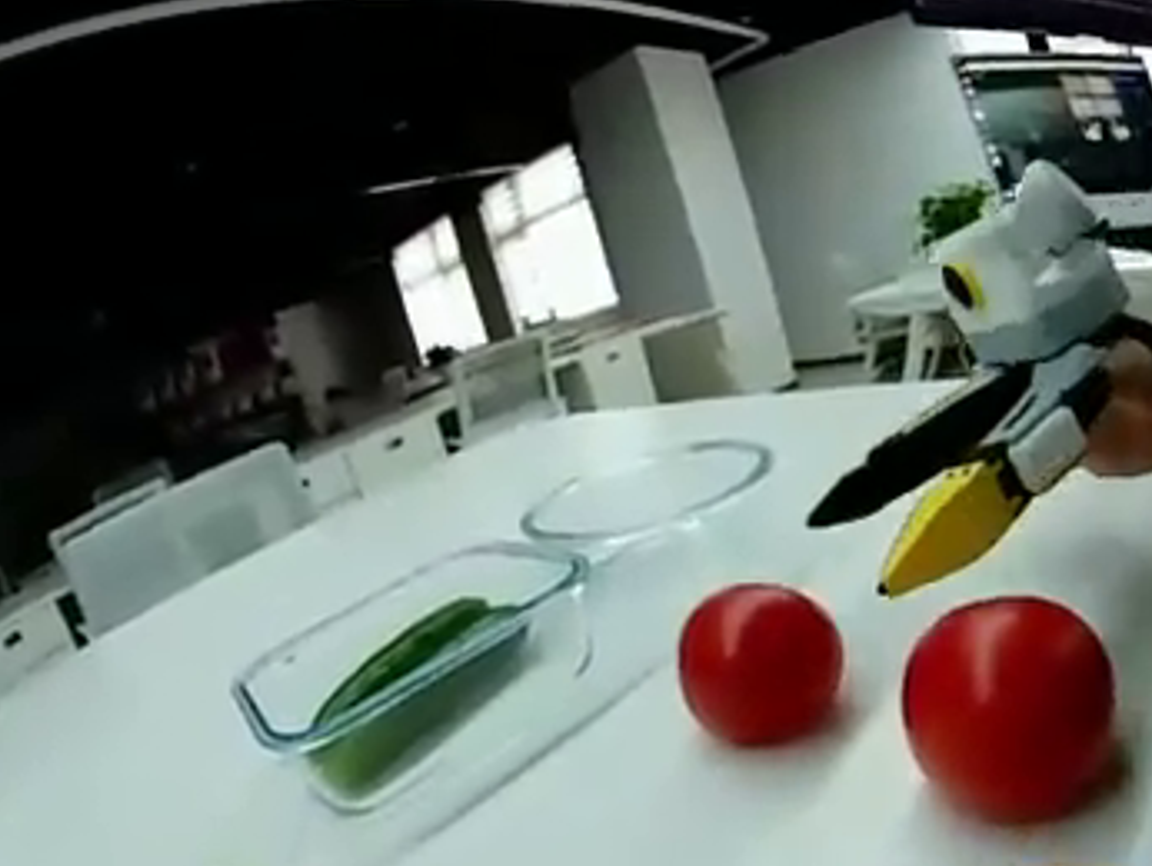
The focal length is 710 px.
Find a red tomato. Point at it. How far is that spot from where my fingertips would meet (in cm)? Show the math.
Where the fingertips would meet: pixel (631, 811), depth ≈ 12.4 cm
Red tomato: pixel (760, 644), depth ≈ 26.3 cm
Ahead = object depth − fingertip depth = 26.3 − 12.4 = 13.9 cm
Right of the fingertips ≈ 4.6 cm
Down from the fingertips ≈ -1.1 cm
Total distance = √(ahead² + right² + down²) = √(13.9² + 4.6² + (-1.1)²) = 14.7 cm
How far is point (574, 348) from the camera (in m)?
3.180
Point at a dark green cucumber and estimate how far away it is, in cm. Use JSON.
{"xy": [374, 747], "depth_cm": 30.7}
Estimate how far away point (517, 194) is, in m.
4.746
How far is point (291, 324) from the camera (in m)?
3.736
